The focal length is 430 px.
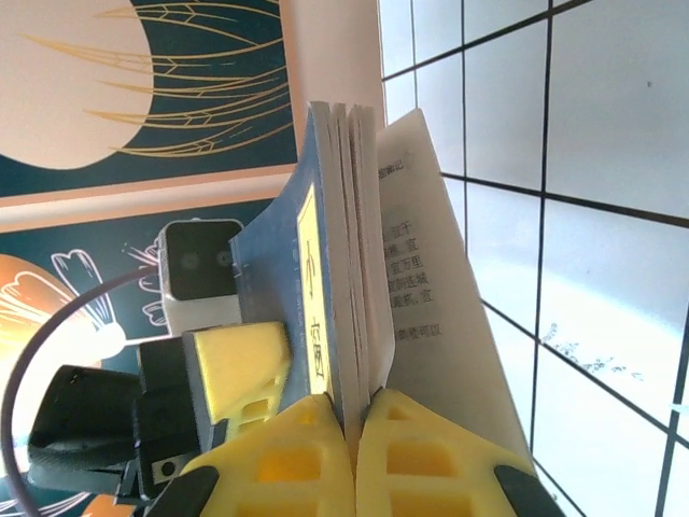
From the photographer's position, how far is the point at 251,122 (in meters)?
0.55

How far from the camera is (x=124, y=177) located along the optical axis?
54.2cm

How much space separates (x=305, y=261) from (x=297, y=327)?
0.098 feet

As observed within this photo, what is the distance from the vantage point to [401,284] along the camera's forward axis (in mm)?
114

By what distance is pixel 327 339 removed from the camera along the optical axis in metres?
0.09

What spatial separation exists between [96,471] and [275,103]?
0.45 metres

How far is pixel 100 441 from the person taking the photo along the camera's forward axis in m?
0.23

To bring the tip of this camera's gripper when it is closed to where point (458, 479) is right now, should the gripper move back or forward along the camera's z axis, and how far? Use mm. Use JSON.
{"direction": "back", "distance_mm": 34}

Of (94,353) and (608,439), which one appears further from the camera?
(94,353)

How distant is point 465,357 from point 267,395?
0.250 feet

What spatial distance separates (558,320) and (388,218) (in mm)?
202

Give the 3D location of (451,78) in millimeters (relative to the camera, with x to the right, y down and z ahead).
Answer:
(89, -154, 351)

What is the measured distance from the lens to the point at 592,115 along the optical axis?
21.5 centimetres

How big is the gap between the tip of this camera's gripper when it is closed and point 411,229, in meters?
0.05

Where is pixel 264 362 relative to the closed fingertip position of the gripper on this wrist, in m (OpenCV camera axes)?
(-0.029, 0.000, 0.053)

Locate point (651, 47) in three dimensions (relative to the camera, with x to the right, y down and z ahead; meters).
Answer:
(0.130, -0.091, 0.179)

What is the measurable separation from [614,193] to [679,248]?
4.1cm

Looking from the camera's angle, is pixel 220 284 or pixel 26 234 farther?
pixel 26 234

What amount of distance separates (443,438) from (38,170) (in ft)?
2.02

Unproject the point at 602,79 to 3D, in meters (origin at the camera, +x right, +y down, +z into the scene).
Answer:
(0.126, -0.090, 0.205)

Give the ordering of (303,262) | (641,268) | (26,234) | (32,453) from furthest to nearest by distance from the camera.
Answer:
1. (26,234)
2. (32,453)
3. (641,268)
4. (303,262)

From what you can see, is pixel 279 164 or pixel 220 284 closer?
pixel 220 284

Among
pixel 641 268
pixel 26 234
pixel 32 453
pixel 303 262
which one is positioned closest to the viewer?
pixel 303 262

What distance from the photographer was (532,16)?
0.25 m

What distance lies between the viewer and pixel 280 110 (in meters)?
0.55

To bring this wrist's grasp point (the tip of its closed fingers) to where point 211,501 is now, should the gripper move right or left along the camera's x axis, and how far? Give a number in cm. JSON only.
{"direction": "left", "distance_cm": 1.9}

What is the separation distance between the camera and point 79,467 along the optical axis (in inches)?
9.26
